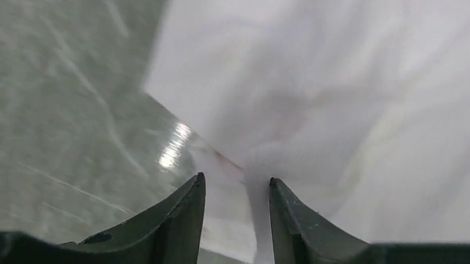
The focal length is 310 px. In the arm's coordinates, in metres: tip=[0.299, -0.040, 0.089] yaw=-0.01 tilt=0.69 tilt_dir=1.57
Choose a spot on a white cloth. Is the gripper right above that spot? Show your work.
White cloth: pixel (341, 77)
Spot straight below the gripper: (243, 151)
Gap right in the image ≈ 0.070 m
Gap up in the image ≈ 0.056 m
Image right, in the arm's axes = (cos(yaw), sin(yaw)) = (cos(-0.01), sin(-0.01)) = (1.000, -0.010)
Image up, in the arm's axes = (-sin(yaw), cos(yaw)) = (0.010, 1.000)
Move = gap right × image right + gap up × image up = 0.070 × (1.000, -0.010) + 0.056 × (0.010, 1.000) = (0.071, 0.055) m
Target = tip + move = (0.299, -0.040) + (0.071, 0.055) = (0.370, 0.015) m
Distance to move = √(0.071² + 0.055²) = 0.090 m
Lined up (within 0.02 m)? 0.090 ≥ 0.02, so no
